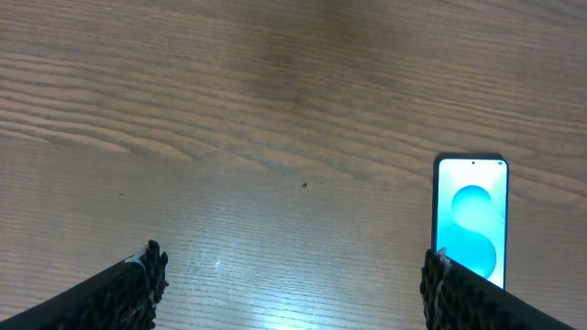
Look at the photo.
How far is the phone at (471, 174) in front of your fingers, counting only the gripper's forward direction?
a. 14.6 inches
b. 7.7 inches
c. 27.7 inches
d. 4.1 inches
b.
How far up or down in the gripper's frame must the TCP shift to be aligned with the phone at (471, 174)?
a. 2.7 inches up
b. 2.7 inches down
b.
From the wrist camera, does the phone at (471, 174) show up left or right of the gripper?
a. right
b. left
a.
